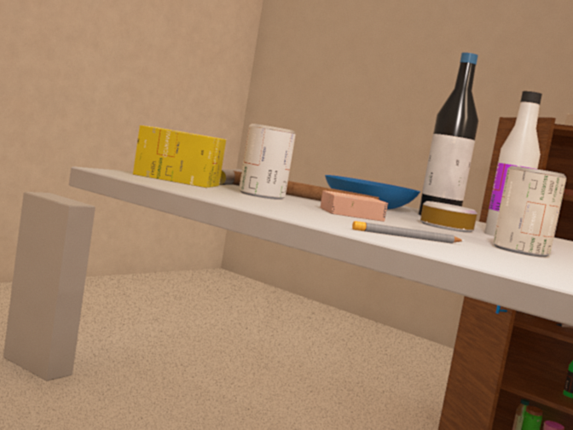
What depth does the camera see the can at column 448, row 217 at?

about 39.3 inches

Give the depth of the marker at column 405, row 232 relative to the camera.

about 31.7 inches

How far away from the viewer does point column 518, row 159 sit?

about 39.7 inches

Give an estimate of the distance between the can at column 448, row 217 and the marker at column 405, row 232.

about 8.6 inches

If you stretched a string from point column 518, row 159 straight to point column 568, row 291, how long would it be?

about 17.7 inches

